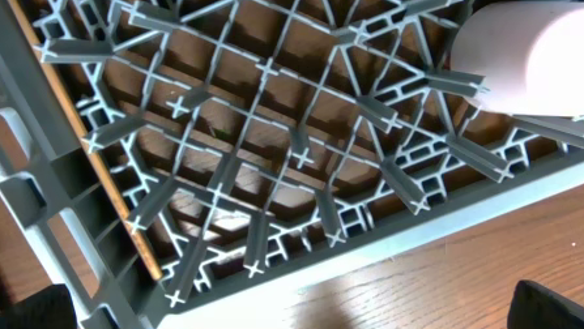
The z-distance from the camera to point (580, 317) is 2.9 inches.
Point (35, 3) sits 11.6 inches from the camera.
From where the picture was taken, point (413, 81) is about 12.2 inches away.
In camera coordinates, point (160, 77) has a depth of 11.8 inches.
